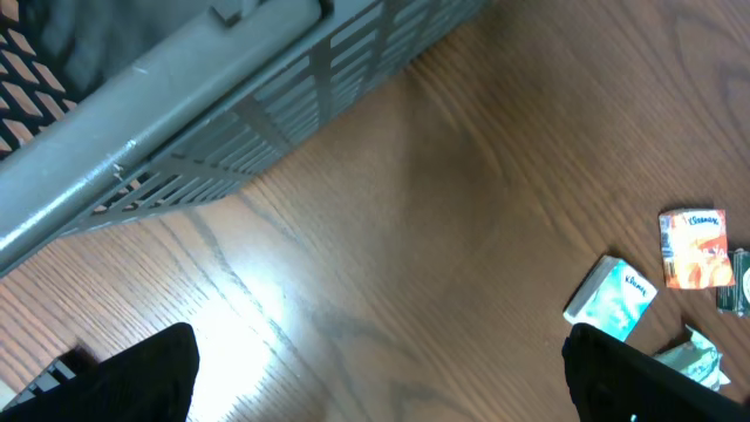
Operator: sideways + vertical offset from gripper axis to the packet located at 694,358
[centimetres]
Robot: right by 30.0 cm, down by 20.9 cm
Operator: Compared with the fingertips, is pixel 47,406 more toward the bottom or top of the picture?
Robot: bottom
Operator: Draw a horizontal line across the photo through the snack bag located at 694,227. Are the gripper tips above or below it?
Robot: below
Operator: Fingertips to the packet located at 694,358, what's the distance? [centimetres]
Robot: 41.1 cm
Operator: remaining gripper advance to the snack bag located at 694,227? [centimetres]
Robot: 24.1 cm
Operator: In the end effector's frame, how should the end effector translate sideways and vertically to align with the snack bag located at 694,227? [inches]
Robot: right by 11.7 in, down by 3.8 in
